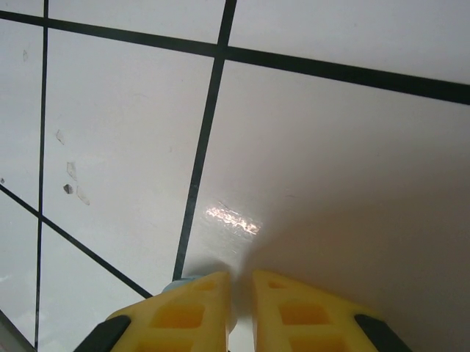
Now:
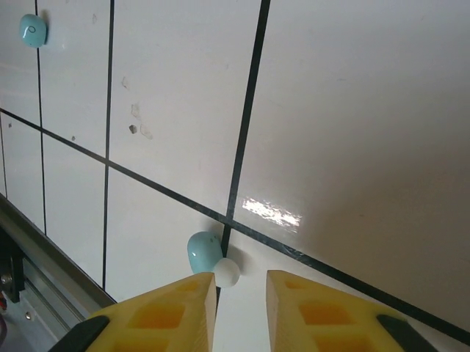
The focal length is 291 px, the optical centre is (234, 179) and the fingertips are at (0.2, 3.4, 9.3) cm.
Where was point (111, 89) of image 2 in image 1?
[44, 138]
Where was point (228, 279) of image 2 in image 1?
out of view
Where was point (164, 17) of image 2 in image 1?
[103, 77]
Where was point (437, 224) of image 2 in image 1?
out of view
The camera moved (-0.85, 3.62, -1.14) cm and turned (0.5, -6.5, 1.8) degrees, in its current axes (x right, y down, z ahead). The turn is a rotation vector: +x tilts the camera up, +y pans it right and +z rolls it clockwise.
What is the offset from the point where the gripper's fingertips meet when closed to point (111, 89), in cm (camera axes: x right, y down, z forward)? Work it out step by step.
In image 1: (44, 138)
Lens distortion: small
Corrected for the turn = (44, 138) rotated by (-0.5, 6.5, -1.8) degrees = (87, 148)
Shift in y = 148 - 89 = 59 px
Pixels from centre = 148 - 179 = -31 px
Depth = (focal length * move down - pixels from centre * move ahead) / shift = (291 * 3.62 - (-31) * (-1.14)) / 59 = (1053.42 - 35.34) / 59 = 1018.08 / 59 = 17.3 cm
Right of the camera = (x - centre x) * depth / focal length = (111 - 234) * 17.3 / 291 = -7.3 cm
Down from the camera = (y - centre y) * depth / focal length = (89 - 179) * 17.3 / 291 = -5.4 cm
Offset = (right, down, depth) - fingertips = (-7.3, -5.4, 17.3) - (0.2, 3.4, 9.3) = (-7.5, -8.8, 8.0) cm
If I closed now, would that point be between the fingertips? no
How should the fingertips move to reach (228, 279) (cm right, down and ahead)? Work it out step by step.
In image 1: out of view, so can't triangulate
Estimated depth ≈ 12.2 cm
Right of the camera = (x - centre x) * depth / focal length = (228 - 234) * 12.2 / 291 = -0.3 cm
Down from the camera = (y - centre y) * depth / focal length = (279 - 179) * 12.2 / 291 = 4.2 cm
Offset = (right, down, depth) - fingertips = (-0.3, 4.2, 12.2) - (0.2, 3.4, 9.3) = (-0.5, 0.8, 2.9) cm
If I closed now, would that point be between the fingertips? no
